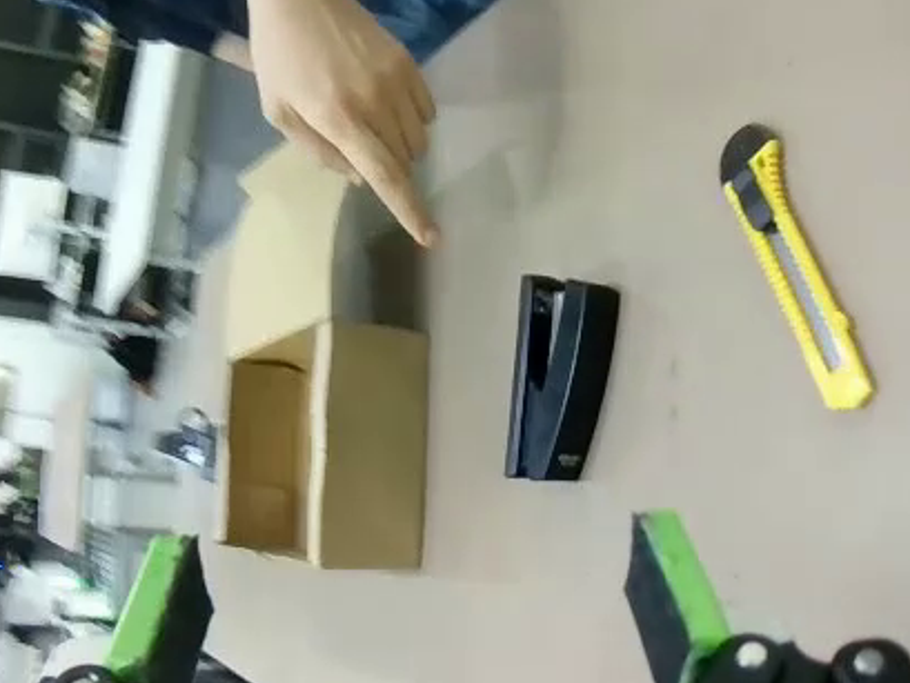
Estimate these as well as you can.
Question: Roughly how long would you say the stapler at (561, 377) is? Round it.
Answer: About 0.11 metres.

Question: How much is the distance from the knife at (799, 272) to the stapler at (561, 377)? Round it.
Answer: That's roughly 0.14 metres.

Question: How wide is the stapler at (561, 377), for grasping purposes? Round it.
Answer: About 0.05 metres.

